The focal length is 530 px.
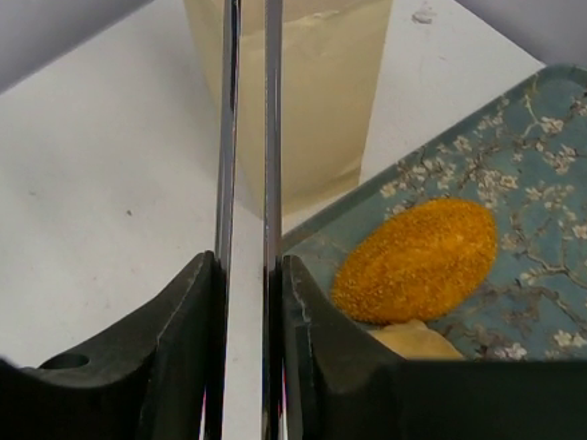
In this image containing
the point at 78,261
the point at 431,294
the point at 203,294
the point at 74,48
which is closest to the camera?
the point at 203,294

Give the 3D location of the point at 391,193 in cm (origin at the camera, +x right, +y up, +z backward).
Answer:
(10.4, 2.9, -56.4)

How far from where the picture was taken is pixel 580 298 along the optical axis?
51.1 cm

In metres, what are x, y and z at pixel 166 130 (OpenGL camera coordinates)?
(-0.151, 0.106, -0.612)

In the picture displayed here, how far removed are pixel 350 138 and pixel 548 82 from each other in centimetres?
29.7

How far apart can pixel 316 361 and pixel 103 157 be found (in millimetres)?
577

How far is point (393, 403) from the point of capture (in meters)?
0.039

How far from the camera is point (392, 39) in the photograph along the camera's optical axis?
0.655m

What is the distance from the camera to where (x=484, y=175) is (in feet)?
1.866

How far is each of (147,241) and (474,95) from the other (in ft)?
1.340

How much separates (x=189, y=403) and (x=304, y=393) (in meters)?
0.039

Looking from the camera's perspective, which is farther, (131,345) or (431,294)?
(431,294)

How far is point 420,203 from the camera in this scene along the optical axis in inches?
21.94

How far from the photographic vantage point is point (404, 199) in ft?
1.838

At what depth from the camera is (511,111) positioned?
1.971ft

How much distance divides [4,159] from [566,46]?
2.202 ft

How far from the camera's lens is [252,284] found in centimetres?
53.3

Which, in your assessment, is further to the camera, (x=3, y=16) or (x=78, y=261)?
(x=3, y=16)

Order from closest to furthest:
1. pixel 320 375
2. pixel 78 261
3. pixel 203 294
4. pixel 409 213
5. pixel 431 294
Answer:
1. pixel 320 375
2. pixel 203 294
3. pixel 431 294
4. pixel 409 213
5. pixel 78 261

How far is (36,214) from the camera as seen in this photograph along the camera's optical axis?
1.878 feet

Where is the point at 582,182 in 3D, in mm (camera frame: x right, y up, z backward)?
(304, 40, -561)

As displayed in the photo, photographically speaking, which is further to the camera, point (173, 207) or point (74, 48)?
point (74, 48)

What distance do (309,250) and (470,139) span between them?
221 millimetres
